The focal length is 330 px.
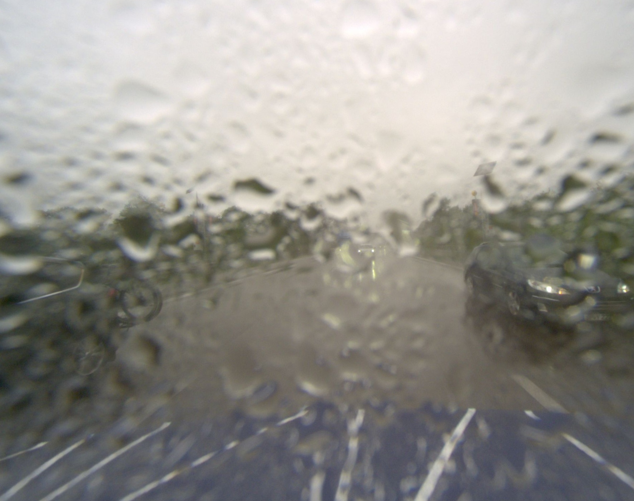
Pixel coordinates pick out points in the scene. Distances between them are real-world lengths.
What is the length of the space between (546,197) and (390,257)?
199ft

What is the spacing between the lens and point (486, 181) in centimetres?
1927

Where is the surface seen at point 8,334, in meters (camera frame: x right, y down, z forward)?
(-2.74, 0.76, 3.42)

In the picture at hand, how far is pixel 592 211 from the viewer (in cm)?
3642

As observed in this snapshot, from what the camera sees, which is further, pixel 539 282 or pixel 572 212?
pixel 572 212

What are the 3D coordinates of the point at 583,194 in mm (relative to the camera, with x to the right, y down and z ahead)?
(36420, -7599, 39166)

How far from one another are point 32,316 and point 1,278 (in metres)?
0.44

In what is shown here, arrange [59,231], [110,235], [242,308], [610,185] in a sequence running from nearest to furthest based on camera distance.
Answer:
[242,308]
[59,231]
[110,235]
[610,185]

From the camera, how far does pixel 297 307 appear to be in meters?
9.09

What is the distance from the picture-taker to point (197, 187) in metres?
22.9

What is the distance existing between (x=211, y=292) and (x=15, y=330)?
382 inches

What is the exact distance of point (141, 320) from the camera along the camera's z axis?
558cm

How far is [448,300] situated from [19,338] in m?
9.60

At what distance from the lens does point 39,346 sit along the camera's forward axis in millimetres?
3813

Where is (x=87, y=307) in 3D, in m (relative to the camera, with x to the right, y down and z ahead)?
(-2.72, 0.69, 4.43)

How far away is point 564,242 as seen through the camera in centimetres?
1016

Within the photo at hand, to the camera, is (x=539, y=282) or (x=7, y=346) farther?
(x=539, y=282)

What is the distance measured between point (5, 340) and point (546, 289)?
8731 millimetres

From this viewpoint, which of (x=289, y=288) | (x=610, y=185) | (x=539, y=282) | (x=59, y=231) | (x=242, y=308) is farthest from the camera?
(x=610, y=185)

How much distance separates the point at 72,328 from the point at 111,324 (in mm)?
1116

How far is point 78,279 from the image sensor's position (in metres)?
4.53

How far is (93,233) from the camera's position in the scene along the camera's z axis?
77.4 feet

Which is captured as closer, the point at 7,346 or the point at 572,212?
the point at 7,346
